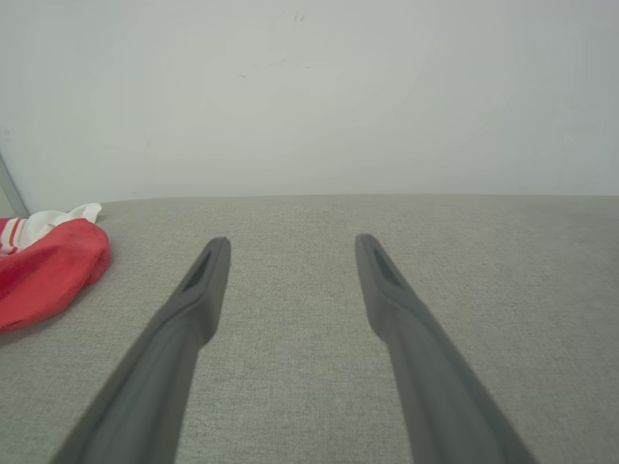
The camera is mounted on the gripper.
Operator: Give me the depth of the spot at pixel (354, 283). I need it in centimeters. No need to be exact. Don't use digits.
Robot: twenty-nine centimetres
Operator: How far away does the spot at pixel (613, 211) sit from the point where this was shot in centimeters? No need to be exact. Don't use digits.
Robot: forty-two centimetres
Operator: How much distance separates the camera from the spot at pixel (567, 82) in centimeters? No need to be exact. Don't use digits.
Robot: fifty-six centimetres
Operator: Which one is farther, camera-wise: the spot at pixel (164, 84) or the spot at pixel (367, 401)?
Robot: the spot at pixel (164, 84)
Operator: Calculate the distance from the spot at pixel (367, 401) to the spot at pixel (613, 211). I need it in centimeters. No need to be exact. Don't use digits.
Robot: forty-six centimetres
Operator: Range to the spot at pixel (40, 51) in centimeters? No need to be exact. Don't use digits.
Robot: fifty-five centimetres
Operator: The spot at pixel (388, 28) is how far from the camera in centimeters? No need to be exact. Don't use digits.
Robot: fifty-two centimetres
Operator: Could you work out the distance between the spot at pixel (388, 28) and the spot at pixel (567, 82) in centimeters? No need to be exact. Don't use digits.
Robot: thirty-five centimetres
